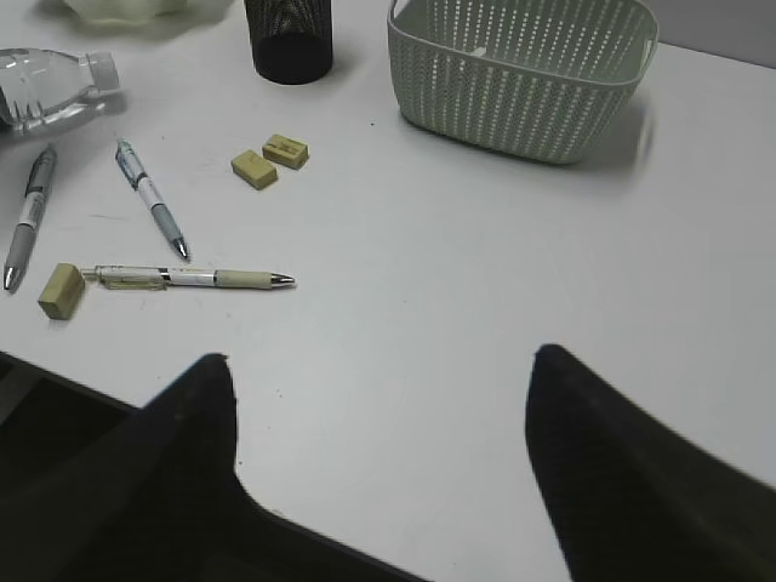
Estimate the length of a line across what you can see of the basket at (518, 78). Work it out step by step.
True span ≈ 19.3 cm
Edge pixels: (393, 81), (639, 81)
Apparent span = 639 - 393 = 246 px
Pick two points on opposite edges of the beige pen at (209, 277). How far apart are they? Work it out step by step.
True span ≈ 14.2 cm
Edge pixels: (84, 277), (289, 277)
Apparent span = 289 - 84 = 205 px
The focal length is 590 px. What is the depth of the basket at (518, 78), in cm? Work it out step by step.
Depth = focal length * true span / apparent span = 590 * 19.3 / 246 = 46.3 cm
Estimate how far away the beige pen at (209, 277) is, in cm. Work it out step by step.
Depth = focal length * true span / apparent span = 590 * 14.2 / 205 = 40.9 cm
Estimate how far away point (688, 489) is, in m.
0.072
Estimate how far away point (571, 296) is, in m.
0.425
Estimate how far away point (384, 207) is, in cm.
47.2
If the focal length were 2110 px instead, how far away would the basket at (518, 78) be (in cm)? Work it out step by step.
Depth = focal length * true span / apparent span = 2110 * 19.3 / 246 = 165.5 cm
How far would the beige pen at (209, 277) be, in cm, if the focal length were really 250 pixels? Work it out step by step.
Depth = focal length * true span / apparent span = 250 * 14.2 / 205 = 17.3 cm
